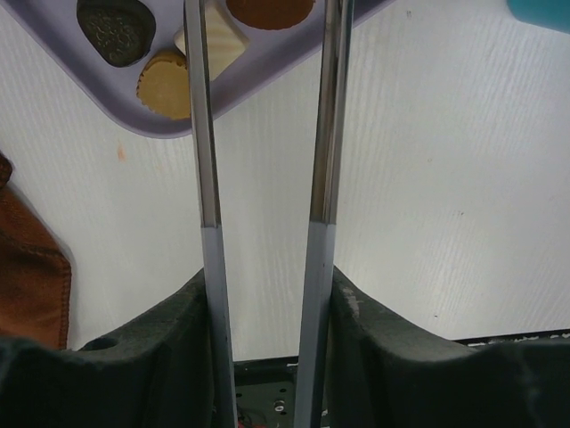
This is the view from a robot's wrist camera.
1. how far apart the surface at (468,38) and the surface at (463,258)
about 6.3in
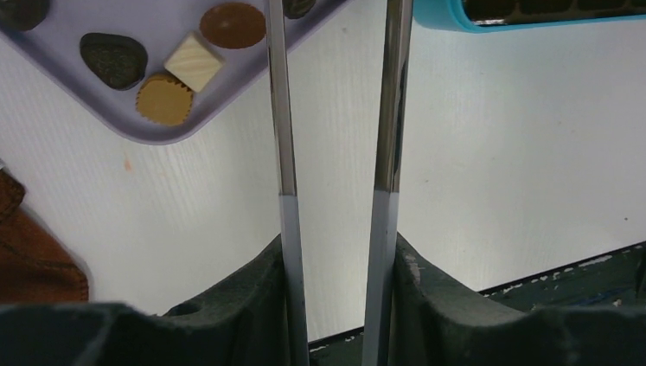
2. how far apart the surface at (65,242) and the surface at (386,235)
about 9.7in
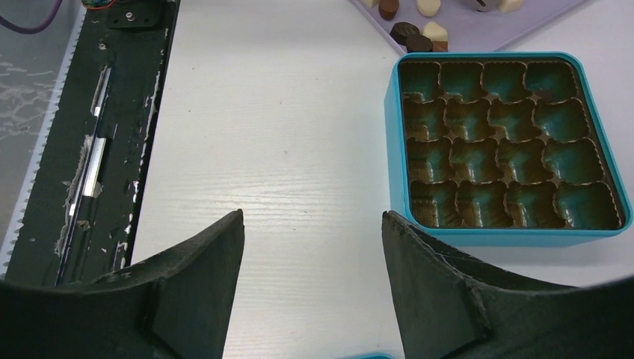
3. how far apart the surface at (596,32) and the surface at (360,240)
about 15.7in
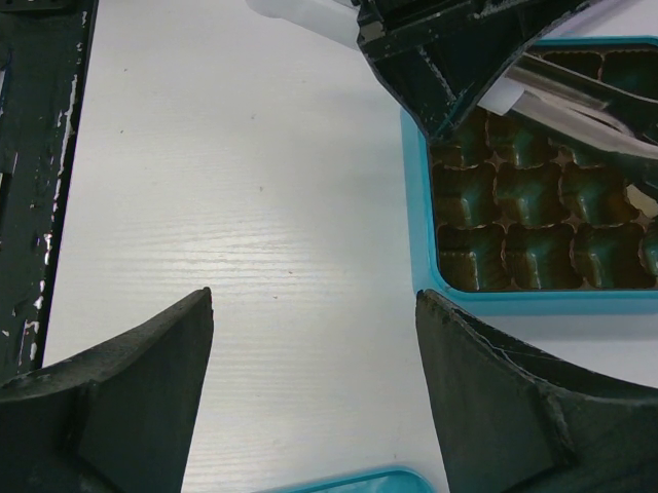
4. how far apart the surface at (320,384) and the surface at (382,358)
about 1.8in
